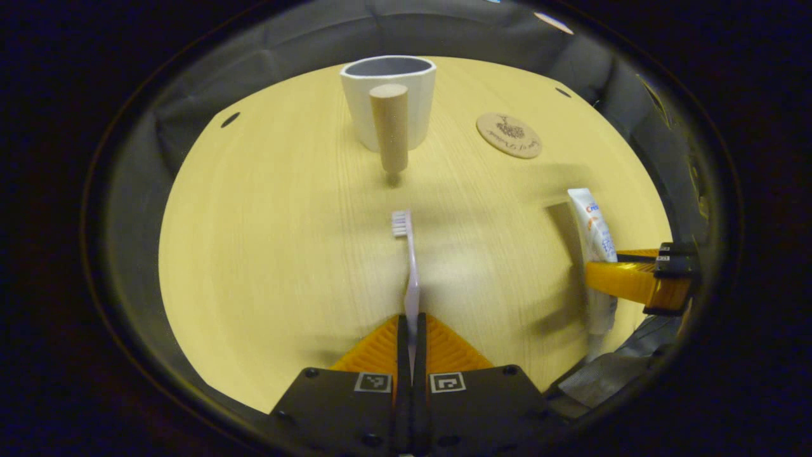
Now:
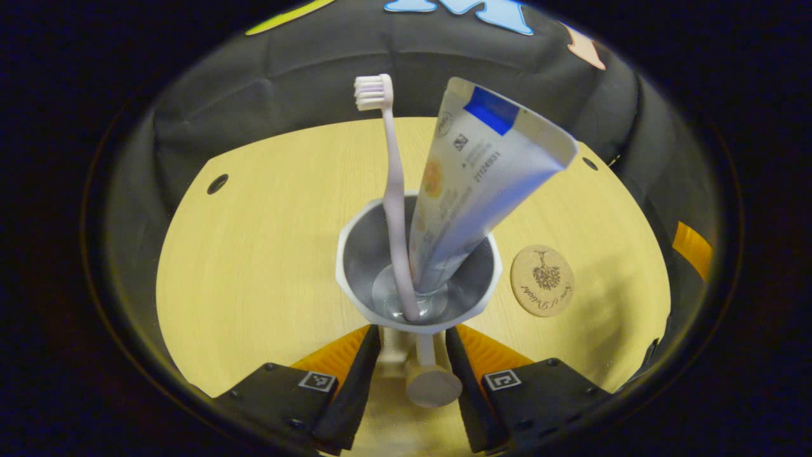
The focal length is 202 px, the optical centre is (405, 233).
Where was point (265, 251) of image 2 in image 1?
[269, 146]
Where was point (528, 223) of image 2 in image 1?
[481, 113]
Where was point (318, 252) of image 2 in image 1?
[309, 136]
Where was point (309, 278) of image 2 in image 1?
[300, 152]
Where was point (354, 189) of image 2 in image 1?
[339, 100]
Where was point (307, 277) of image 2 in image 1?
[299, 151]
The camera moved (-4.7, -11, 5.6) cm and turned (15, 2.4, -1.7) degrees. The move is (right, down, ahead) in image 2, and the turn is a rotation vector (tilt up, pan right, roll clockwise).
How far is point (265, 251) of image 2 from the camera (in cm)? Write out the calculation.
Match in image 1: (269, 146)
Lens distortion: too large to triangulate
Depth ≈ 18.5 cm
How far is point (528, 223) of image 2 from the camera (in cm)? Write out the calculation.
Match in image 1: (481, 113)
Lens distortion: too large to triangulate
Depth ≈ 21.6 cm
